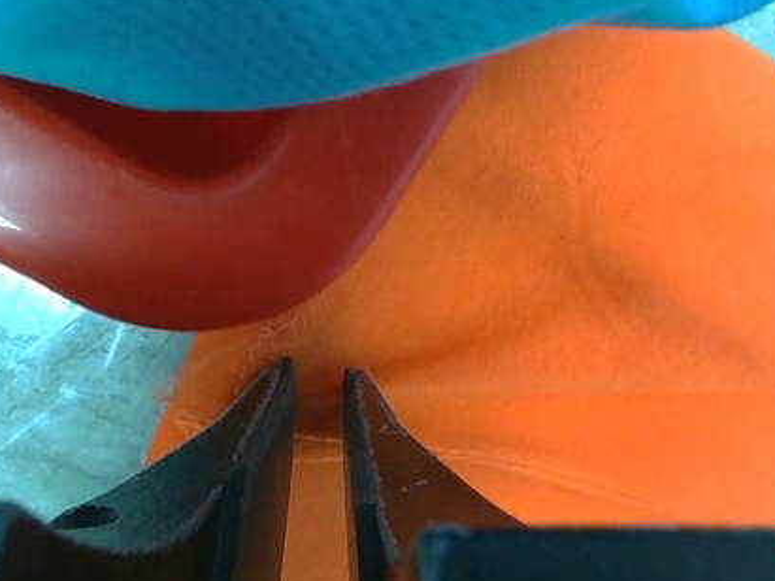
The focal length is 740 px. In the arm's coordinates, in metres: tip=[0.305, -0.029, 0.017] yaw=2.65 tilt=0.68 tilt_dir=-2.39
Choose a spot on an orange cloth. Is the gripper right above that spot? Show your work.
Orange cloth: at (653, 298)
Where the gripper would land: (310, 372)
Offset right in the picture ~ 0.077 m
Offset up in the picture ~ 0.014 m
Picture right, in the arm's axes = (cos(yaw), sin(yaw)) = (cos(2.65), sin(2.65)) = (-0.882, 0.472)
Picture up, in the arm's axes = (-sin(yaw), cos(yaw)) = (-0.472, -0.882)
Move = offset right * picture right + offset up * picture up = 0.077 * (-0.882, 0.472) + 0.014 * (-0.472, -0.882) = (-0.075, 0.024) m
Goal = tip + move = (0.305, -0.029) + (-0.075, 0.024) = (0.230, -0.005) m
Distance to move = sqrt((-0.075)**2 + 0.024**2) = 0.079 m
Lined up (within 0.02 m)? 0.079 >= 0.02, so no
